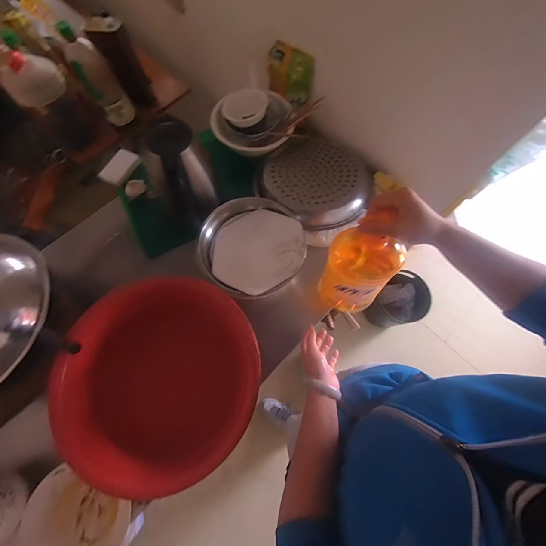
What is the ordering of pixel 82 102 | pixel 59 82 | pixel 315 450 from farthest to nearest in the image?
pixel 82 102, pixel 59 82, pixel 315 450

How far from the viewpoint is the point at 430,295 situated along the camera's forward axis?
3.810 feet

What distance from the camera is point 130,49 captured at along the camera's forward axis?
0.783m

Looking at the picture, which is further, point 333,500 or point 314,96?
point 314,96

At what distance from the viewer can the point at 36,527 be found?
44.9 centimetres

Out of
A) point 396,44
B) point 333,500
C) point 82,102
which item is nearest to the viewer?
point 333,500

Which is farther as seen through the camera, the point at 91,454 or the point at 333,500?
the point at 91,454

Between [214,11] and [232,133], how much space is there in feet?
1.436

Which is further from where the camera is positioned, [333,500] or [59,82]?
[59,82]

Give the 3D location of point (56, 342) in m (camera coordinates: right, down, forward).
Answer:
(-0.370, 0.118, 0.459)

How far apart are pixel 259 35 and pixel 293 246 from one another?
2.195ft

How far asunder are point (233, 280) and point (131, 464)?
13.72 inches

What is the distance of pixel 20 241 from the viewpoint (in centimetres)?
51.7

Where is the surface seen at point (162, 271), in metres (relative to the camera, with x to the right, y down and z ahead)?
(-0.300, -0.004, 0.728)

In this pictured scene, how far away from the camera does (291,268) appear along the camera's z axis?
0.546 m

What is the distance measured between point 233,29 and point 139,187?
1.902 feet

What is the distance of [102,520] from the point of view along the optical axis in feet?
1.525

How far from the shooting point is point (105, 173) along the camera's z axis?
2.300 ft

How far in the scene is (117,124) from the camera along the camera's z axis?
2.743 ft

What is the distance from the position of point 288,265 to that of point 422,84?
54.7 cm

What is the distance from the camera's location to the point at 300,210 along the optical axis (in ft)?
2.052

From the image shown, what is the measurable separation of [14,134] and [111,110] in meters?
0.924

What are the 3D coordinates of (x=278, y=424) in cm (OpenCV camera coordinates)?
(2.3, 64.5, 114.3)
